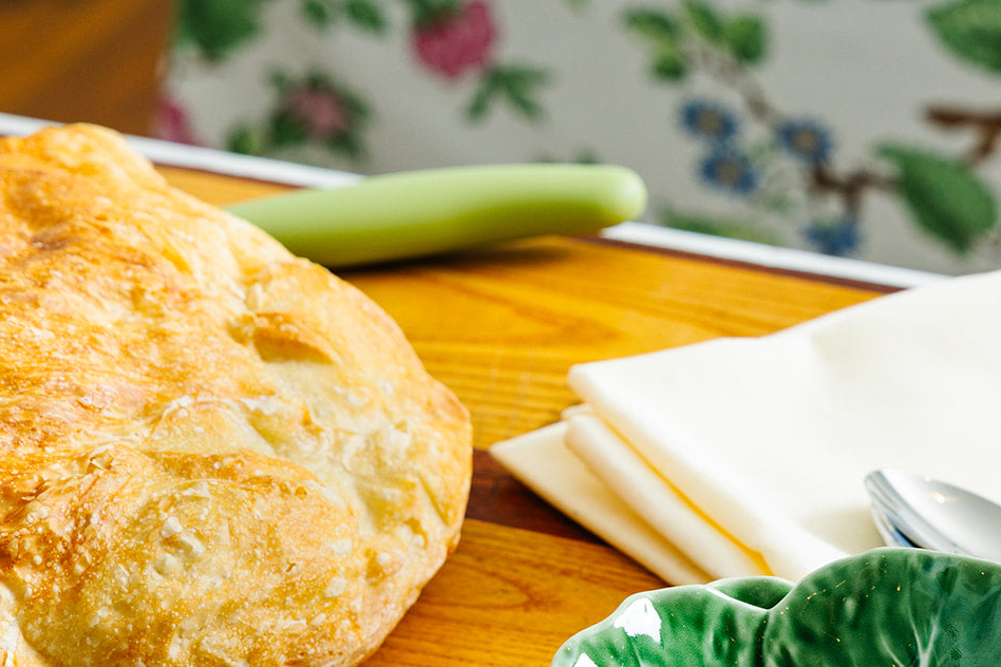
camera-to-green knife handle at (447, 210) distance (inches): 27.2
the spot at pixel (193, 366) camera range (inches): 19.6
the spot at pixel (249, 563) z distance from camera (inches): 18.4
